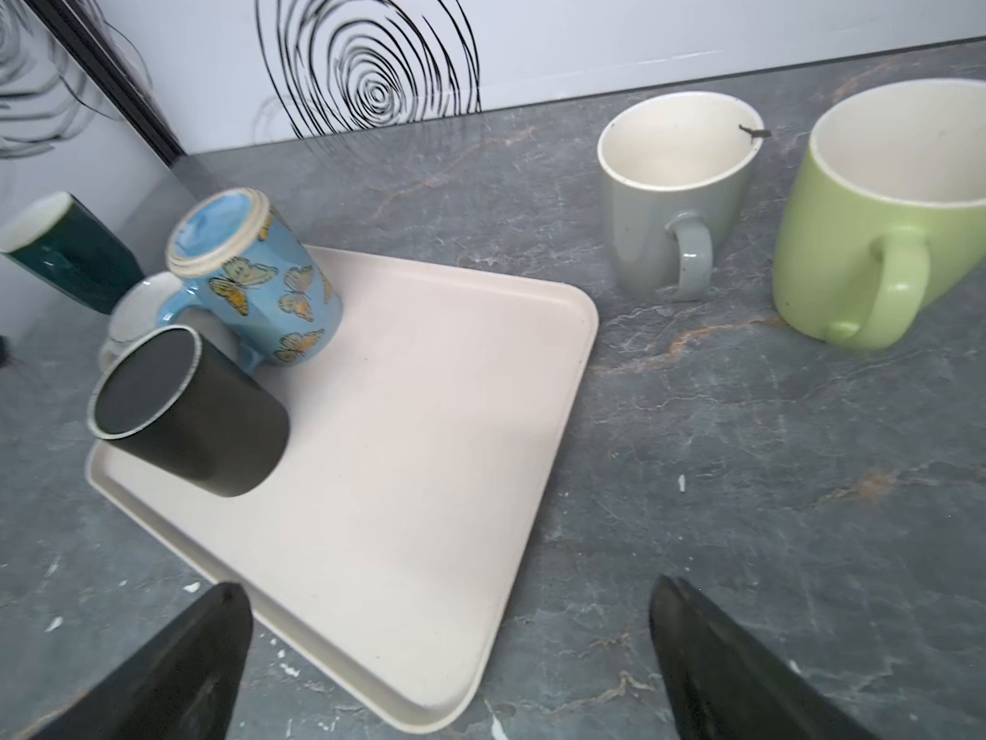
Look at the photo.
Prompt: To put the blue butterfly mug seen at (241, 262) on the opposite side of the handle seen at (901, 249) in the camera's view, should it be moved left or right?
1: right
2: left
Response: 1

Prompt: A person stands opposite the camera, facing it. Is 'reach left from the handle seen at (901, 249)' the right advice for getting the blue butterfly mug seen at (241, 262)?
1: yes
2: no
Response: 2

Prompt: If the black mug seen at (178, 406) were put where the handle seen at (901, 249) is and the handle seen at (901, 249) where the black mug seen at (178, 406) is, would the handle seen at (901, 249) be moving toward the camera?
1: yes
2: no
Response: 2

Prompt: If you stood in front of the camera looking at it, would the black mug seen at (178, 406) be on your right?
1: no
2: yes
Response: 2

